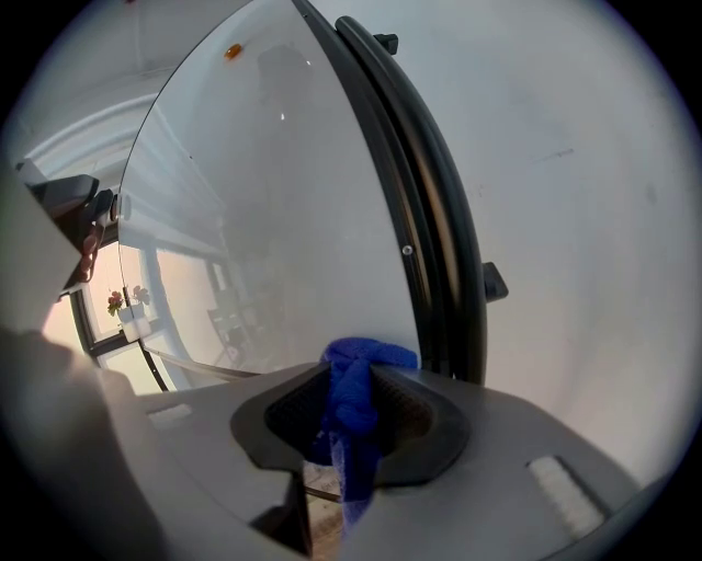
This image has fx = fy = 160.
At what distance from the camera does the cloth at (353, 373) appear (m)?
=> 0.094
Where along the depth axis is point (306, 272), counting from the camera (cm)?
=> 12.0
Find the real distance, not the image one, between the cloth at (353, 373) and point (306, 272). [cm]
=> 7.7
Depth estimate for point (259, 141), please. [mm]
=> 109
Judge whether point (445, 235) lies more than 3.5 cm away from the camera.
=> yes
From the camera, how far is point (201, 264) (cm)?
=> 15.4
